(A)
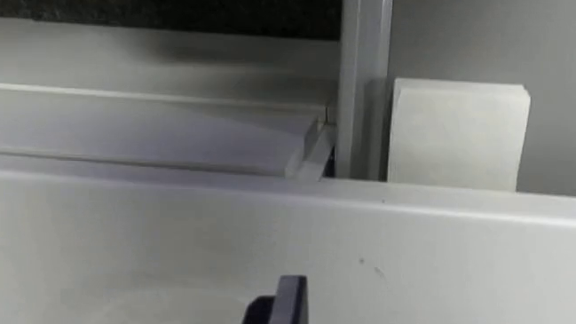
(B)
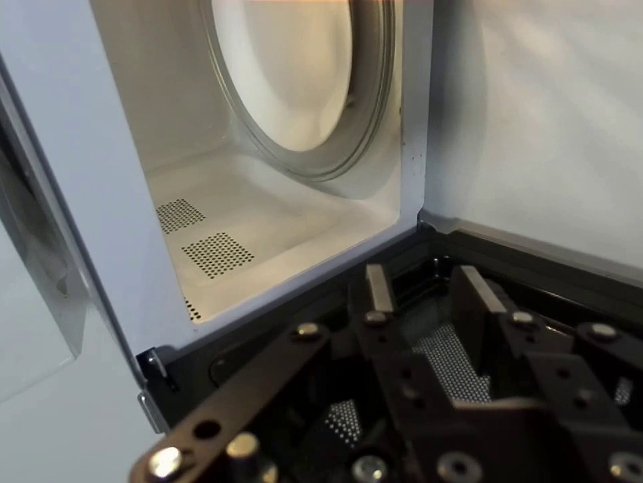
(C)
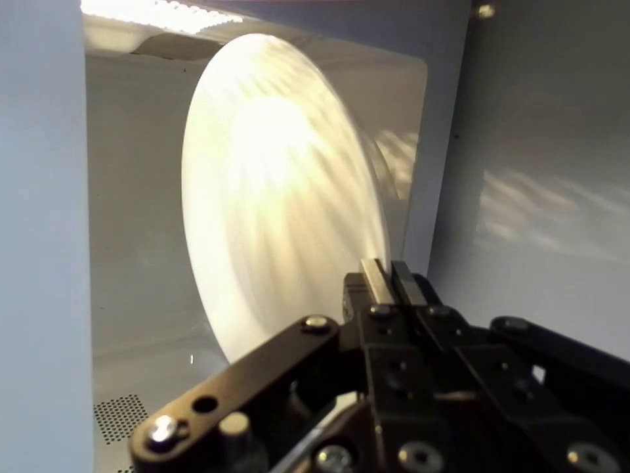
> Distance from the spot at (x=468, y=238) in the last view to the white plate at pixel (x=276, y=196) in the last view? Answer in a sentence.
Going straight from the white plate at pixel (x=276, y=196) in the last view to the spot at (x=468, y=238) in the last view covers 12.7cm.
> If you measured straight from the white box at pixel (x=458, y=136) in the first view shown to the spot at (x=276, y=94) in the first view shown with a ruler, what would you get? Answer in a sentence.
Measured in 3D, the distance from the white box at pixel (x=458, y=136) in the first view shown to the spot at (x=276, y=94) in the first view shown is 24.9cm.
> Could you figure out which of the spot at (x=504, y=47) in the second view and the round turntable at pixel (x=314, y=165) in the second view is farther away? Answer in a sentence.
In terms of distance to the camera, between the spot at (x=504, y=47) in the second view and the round turntable at pixel (x=314, y=165) in the second view the larger belongs to the round turntable at pixel (x=314, y=165) in the second view.
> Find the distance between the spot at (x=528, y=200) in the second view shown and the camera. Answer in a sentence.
As far as I can tell, the spot at (x=528, y=200) in the second view shown is 30.5cm from the camera.
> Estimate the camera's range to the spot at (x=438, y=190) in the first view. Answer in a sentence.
The spot at (x=438, y=190) in the first view is at a depth of 38.1cm.
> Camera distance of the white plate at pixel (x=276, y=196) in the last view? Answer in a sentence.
From where the picture was taken, the white plate at pixel (x=276, y=196) in the last view is about 23.3cm away.
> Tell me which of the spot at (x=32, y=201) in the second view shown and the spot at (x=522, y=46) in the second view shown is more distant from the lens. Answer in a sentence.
Of the spot at (x=32, y=201) in the second view shown and the spot at (x=522, y=46) in the second view shown, the one with the larger depth is the spot at (x=32, y=201) in the second view shown.
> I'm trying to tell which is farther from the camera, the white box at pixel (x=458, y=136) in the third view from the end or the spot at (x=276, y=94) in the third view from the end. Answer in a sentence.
Of the white box at pixel (x=458, y=136) in the third view from the end and the spot at (x=276, y=94) in the third view from the end, the one with the larger depth is the spot at (x=276, y=94) in the third view from the end.
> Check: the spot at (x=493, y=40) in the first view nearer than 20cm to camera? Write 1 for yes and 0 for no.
0
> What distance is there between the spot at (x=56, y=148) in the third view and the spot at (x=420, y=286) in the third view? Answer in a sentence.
A straight line from the spot at (x=56, y=148) in the third view to the spot at (x=420, y=286) in the third view would be 13.0cm long.
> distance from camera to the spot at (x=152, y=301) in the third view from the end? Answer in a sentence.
The camera is separated from the spot at (x=152, y=301) in the third view from the end by 40.7cm.
